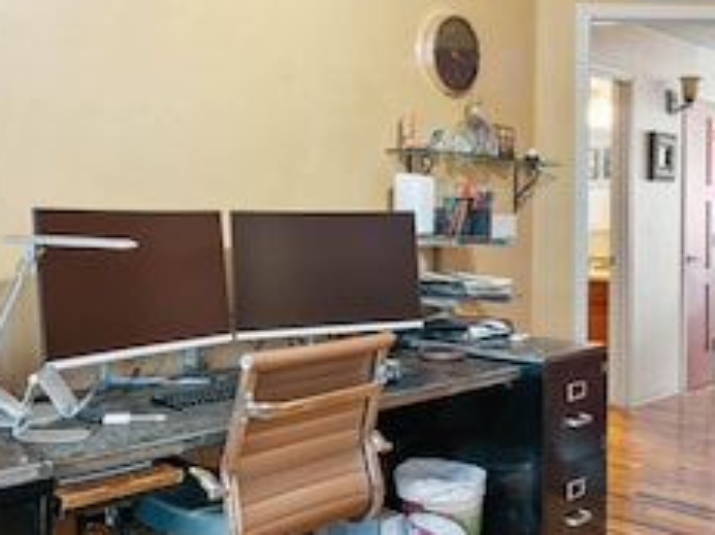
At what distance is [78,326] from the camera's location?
209 cm

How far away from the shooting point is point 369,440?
2.24m

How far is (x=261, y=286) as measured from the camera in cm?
260

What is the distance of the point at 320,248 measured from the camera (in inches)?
108

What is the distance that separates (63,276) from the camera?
2056 mm

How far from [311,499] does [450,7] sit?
7.03 feet

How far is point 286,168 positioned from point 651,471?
254 centimetres

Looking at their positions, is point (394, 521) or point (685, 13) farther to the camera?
point (685, 13)

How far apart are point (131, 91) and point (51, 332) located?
2.66 ft

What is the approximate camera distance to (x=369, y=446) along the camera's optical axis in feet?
7.37

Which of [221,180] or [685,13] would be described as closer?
[221,180]

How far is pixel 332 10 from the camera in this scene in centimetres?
308

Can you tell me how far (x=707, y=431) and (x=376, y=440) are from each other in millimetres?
3529

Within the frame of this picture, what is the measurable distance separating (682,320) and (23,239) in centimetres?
521

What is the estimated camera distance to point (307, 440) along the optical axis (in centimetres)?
209

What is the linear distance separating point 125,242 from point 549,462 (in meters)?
1.53

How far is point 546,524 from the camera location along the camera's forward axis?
287cm

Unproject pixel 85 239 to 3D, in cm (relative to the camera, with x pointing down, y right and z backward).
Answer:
(-6, -59, -200)

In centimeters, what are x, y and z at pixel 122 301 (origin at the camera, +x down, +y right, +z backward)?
(8, -56, -221)

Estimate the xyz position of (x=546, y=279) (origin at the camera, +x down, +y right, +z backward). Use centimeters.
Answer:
(5, 81, -400)
